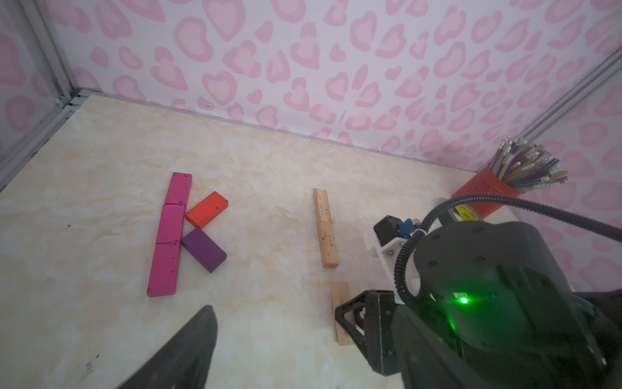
- Would the red block at x=206, y=208 have to move rightward in the picture to reach its centre?
= yes
- Seen from the wrist camera, if a straight sideways move brings the gripper against the purple block at x=203, y=249, which side of the purple block at x=203, y=249, left or right, stays untouched?
= left
- Suppose the image were accidentally flipped left-to-right. On which side of centre would the red block at x=206, y=208 then be, left or right?
= right
